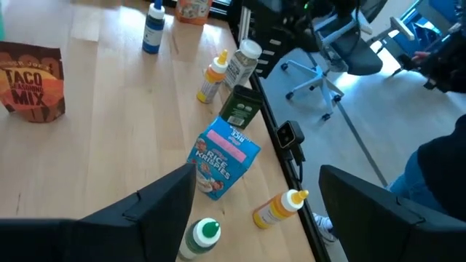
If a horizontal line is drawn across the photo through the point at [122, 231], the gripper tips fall above it.
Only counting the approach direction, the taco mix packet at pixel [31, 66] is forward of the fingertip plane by 7 inches.
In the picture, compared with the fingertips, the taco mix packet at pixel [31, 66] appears higher.
